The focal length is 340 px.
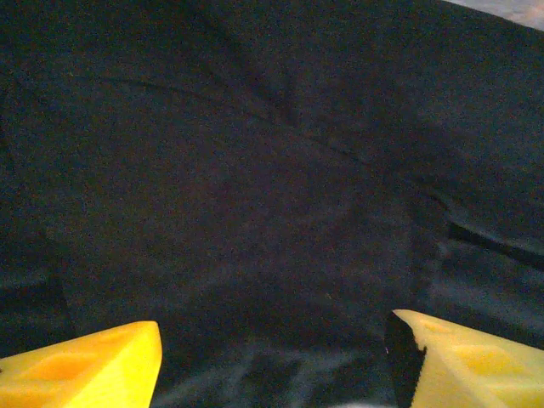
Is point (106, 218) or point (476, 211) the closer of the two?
point (106, 218)

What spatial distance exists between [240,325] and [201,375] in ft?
0.122

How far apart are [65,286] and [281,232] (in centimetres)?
12.2

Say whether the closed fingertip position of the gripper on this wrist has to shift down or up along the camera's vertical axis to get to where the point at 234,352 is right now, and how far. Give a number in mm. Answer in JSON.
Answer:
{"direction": "down", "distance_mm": 52}

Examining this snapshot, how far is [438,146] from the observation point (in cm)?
20.3

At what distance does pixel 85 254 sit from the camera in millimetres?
182

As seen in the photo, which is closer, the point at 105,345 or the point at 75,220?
the point at 105,345

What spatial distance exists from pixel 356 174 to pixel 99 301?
164mm

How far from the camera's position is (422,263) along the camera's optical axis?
0.680 ft

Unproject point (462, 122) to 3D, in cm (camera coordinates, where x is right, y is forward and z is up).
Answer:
(12.0, 20.4, 5.1)

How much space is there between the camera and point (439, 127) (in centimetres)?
20.3

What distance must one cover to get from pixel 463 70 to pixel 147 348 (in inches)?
8.84

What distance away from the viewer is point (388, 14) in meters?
0.194

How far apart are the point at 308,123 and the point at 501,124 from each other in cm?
12.4

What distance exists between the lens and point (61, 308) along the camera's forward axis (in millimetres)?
181

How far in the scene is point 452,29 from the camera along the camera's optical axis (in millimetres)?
198

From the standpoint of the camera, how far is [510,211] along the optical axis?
0.688 feet

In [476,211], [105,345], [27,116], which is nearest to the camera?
[105,345]

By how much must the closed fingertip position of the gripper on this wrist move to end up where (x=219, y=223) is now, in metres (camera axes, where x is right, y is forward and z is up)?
(-0.029, 0.098, 0.024)

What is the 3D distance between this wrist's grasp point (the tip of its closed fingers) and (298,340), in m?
0.117

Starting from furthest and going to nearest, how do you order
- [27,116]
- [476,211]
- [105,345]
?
[476,211]
[27,116]
[105,345]

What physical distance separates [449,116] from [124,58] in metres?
0.191

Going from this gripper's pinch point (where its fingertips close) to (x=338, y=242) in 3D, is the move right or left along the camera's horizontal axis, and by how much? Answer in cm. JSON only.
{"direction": "right", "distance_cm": 4.1}

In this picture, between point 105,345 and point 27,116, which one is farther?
point 27,116

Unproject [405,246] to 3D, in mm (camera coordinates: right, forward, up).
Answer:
(85, 205, -25)

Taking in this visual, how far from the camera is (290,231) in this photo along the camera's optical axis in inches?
7.76

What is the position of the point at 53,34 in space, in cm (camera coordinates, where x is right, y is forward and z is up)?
(-11.0, 17.0, 8.7)
